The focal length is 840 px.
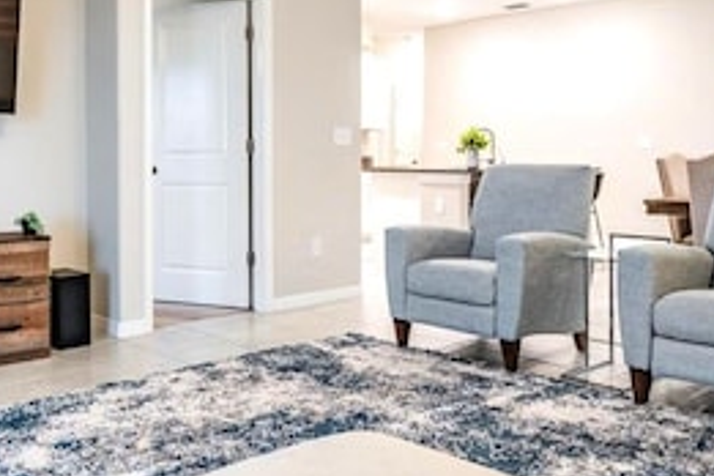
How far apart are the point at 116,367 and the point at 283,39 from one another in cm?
242

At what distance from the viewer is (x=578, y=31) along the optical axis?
30.2 feet

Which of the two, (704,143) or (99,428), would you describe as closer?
(99,428)

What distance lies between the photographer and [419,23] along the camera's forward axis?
411 inches

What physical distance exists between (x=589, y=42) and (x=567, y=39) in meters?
0.28

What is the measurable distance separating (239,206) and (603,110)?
17.0 feet

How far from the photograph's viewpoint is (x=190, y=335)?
183 inches

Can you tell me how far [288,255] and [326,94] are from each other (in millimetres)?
1126

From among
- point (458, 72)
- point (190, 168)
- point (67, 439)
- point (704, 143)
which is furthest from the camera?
point (458, 72)

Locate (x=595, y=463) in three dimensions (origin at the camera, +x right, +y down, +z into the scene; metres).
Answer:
(0.73, 0.69, 2.73)

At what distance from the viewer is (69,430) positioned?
3.03 m

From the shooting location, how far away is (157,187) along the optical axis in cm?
567

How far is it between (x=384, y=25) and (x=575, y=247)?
7.38m

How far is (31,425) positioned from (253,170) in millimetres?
2561

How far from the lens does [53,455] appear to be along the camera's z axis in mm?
2786

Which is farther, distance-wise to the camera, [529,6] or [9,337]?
[529,6]

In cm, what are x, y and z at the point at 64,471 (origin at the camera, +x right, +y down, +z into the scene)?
(-91, 72, 264)

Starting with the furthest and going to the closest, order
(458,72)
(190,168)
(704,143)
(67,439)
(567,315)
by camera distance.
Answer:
(458,72), (704,143), (190,168), (567,315), (67,439)

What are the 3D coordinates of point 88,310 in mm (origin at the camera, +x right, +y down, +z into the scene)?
(-1454, 381, 4511)

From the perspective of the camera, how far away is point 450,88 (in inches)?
417

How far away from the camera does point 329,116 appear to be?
222 inches

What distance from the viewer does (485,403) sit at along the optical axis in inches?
132

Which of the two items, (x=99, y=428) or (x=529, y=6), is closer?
(x=99, y=428)
